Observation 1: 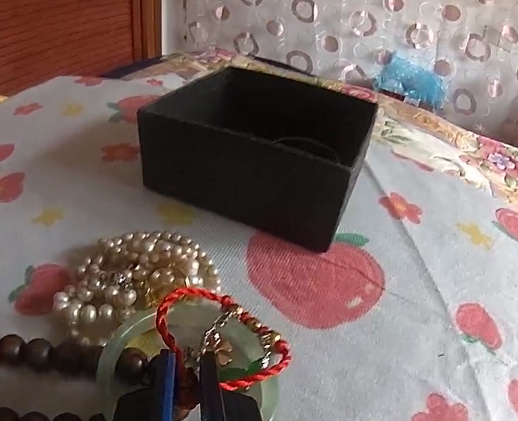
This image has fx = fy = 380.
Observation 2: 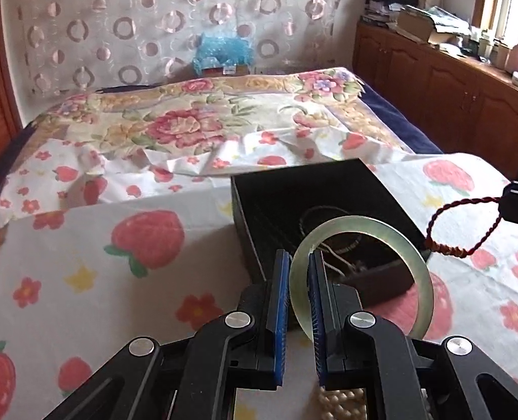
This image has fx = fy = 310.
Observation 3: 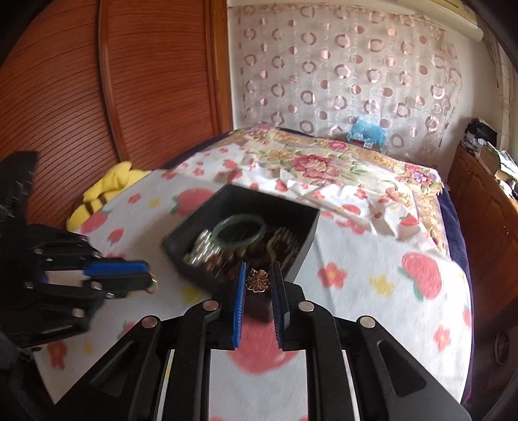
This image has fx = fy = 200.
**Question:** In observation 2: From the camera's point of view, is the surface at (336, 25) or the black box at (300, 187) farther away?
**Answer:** surface at (336, 25)

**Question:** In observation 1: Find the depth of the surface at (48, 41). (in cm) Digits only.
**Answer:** 89.8

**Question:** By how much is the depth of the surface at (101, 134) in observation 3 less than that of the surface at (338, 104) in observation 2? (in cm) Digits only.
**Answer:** 56.6

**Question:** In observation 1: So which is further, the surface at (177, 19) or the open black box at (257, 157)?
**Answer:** surface at (177, 19)

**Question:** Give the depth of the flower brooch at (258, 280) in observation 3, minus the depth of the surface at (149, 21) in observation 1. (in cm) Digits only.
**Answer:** -117.7

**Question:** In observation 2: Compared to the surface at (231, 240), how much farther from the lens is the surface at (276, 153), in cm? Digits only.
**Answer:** 60.2

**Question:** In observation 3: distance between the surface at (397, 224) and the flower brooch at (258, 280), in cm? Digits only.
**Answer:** 66.1

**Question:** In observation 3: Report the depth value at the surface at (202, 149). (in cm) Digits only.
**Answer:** 104.2

